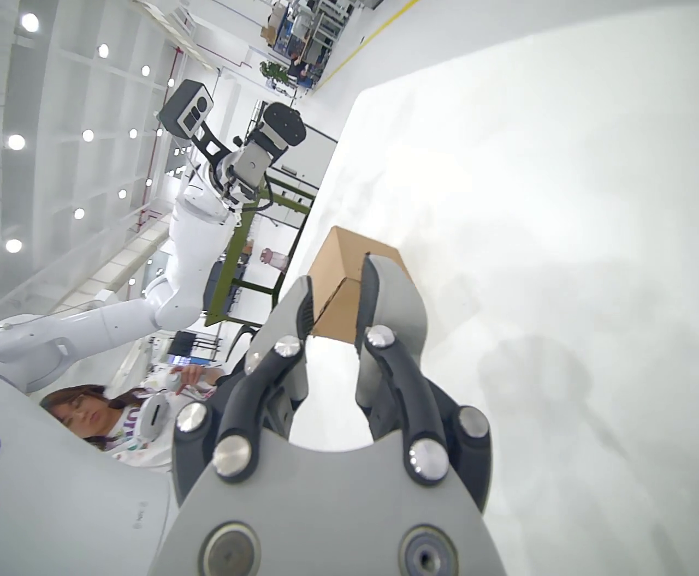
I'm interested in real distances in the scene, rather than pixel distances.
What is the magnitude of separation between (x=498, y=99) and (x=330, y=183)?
43.5cm

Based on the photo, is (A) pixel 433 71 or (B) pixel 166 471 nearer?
(A) pixel 433 71

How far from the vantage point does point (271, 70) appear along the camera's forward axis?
13.932 feet

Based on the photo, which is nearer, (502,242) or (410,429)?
(410,429)

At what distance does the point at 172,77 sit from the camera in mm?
5158

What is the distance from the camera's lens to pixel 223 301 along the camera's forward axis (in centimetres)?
111.7

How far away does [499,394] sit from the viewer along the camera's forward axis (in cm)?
16.0

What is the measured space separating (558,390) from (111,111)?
6565 mm

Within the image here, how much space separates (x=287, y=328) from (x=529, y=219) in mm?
174

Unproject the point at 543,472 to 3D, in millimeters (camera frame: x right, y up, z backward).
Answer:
(101, -106, -125)

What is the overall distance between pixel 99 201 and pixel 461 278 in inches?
263.01

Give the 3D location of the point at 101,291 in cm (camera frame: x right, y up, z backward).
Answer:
(-454.2, -39.7, -447.9)

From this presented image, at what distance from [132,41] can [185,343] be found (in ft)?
17.724

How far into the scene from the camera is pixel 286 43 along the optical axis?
3877mm

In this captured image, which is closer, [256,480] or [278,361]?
[256,480]

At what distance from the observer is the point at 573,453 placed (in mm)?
117

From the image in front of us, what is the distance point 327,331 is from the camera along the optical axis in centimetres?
26.6

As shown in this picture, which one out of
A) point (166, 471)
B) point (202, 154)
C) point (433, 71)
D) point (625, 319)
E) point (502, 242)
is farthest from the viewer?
point (166, 471)

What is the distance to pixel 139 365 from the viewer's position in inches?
180.65

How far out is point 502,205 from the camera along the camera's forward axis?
19.8 centimetres

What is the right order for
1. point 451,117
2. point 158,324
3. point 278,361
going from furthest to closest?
point 158,324, point 451,117, point 278,361

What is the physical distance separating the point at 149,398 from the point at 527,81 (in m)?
1.246

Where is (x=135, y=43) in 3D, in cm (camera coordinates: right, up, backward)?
(-372.1, 390.4, -407.2)
